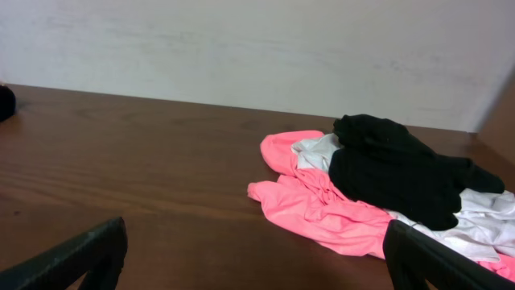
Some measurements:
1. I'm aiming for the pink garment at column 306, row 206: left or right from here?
right
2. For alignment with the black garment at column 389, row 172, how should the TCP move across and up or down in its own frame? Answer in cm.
right by 16.3 centimeters, down by 9.4 centimeters
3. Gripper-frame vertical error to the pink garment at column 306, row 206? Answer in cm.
down by 13.5 centimeters
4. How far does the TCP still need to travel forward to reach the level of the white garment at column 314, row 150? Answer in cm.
30.0 centimeters
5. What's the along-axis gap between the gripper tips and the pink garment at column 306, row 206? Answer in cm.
19.2 centimeters
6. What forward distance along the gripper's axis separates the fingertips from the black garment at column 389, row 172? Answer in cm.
20.5 centimeters
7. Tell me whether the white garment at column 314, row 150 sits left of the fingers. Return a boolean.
false
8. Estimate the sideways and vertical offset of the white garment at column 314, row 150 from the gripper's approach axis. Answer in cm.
right by 9.1 centimeters, down by 10.9 centimeters
